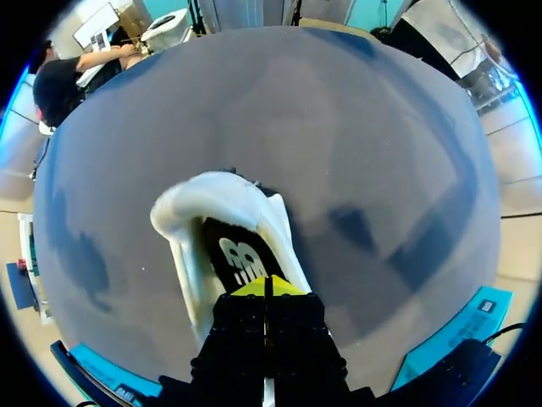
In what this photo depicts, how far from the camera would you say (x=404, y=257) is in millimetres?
179

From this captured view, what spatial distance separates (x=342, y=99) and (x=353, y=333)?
309 mm

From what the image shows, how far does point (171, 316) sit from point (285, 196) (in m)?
0.206

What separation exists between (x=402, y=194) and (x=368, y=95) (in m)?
0.152

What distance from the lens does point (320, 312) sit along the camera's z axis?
2.76 inches

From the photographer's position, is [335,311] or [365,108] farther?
[365,108]

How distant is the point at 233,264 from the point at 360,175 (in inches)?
6.51

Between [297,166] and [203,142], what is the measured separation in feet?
0.364

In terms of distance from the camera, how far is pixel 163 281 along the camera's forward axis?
175mm

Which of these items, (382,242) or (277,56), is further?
(277,56)

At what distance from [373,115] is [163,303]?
37.1 centimetres

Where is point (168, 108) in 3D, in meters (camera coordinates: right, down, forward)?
(-0.142, -0.138, 0.193)

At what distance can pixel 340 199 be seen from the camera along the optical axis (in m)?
0.184

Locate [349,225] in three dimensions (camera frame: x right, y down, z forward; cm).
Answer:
(8.7, 1.9, 18.2)

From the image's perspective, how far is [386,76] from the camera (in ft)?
0.666

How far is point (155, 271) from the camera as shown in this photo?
0.175 meters

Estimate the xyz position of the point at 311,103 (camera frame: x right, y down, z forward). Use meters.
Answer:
(0.052, -0.129, 0.194)

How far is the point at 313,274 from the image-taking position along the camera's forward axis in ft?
0.582

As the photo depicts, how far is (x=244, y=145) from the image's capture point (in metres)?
0.188

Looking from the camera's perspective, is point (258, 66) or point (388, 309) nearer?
point (388, 309)

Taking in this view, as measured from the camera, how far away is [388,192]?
0.609 ft
